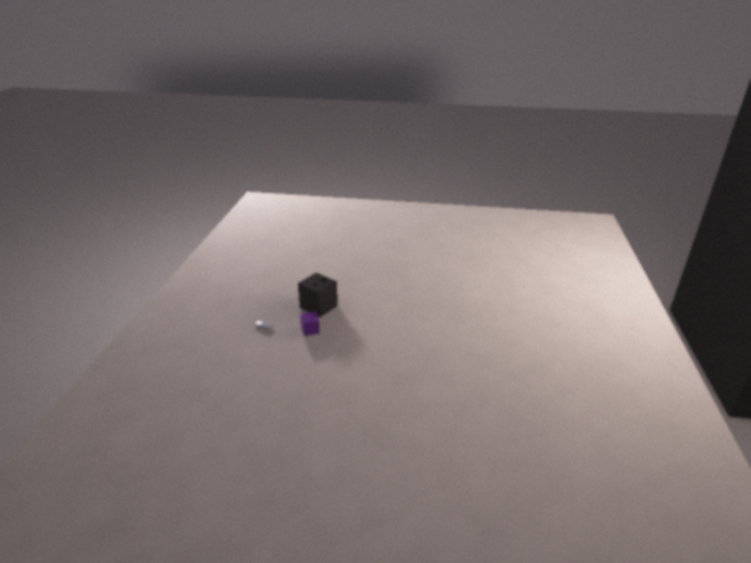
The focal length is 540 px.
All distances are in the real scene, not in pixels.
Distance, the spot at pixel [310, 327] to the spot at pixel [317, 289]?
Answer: 9 cm
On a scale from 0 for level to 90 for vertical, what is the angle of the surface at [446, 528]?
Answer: 0°
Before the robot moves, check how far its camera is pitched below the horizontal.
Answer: 32°
